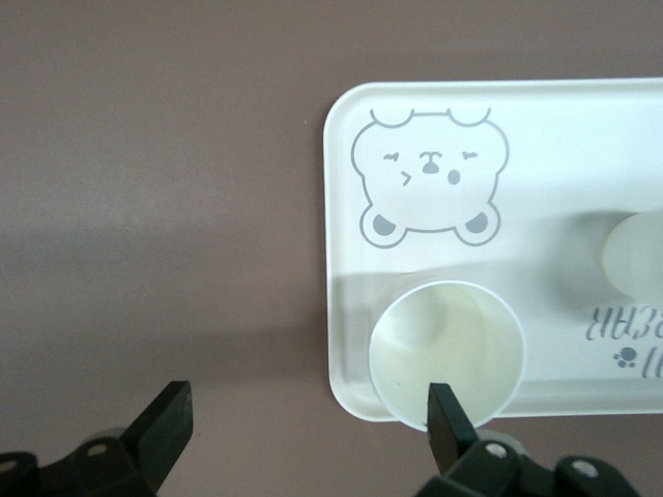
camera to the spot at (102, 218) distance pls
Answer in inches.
10.5
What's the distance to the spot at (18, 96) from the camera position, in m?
0.259
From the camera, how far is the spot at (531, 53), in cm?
25.9
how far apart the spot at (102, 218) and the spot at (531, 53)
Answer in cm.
30.4
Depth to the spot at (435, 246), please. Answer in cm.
26.9
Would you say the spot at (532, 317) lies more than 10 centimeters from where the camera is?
Yes.
